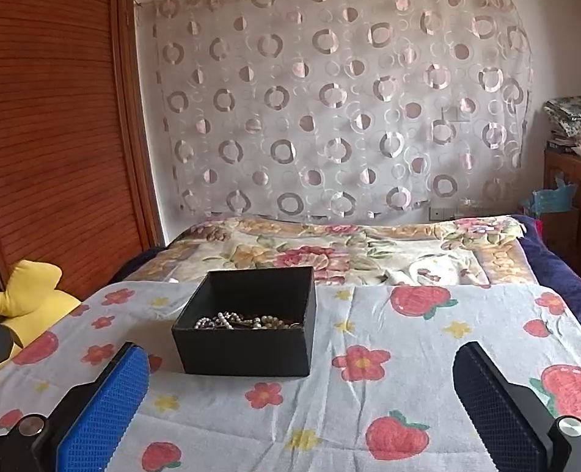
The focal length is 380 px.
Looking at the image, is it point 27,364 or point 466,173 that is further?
point 466,173

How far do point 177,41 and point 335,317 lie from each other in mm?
2252

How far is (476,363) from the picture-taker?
0.297 feet

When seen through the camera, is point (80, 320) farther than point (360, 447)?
Yes

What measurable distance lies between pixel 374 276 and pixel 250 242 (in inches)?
20.45

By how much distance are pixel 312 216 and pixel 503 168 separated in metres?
1.202

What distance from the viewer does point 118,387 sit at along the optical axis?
9.1 cm

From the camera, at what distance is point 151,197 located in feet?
7.754

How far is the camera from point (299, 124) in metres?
2.130

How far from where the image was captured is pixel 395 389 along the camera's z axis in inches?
11.94

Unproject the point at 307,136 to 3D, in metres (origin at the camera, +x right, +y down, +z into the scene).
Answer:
(0.098, -0.579, 2.143)

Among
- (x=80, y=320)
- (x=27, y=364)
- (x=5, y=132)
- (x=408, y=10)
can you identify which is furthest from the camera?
(x=408, y=10)

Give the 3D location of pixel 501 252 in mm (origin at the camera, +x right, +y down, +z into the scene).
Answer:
(694, 52, 1105)

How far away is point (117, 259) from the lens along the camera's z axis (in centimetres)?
129.0

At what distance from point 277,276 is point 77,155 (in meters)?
0.993

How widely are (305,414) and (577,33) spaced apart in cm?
255.7

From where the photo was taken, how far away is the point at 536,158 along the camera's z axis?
1.873 metres

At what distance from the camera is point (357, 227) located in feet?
5.024

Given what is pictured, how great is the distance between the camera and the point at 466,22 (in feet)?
5.620

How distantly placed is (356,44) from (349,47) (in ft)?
0.145

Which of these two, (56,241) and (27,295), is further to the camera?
(56,241)

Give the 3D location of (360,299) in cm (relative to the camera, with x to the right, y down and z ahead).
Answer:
(8.7, 7.9, 46.0)

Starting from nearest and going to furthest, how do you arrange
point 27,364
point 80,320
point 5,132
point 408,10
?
point 27,364
point 80,320
point 5,132
point 408,10
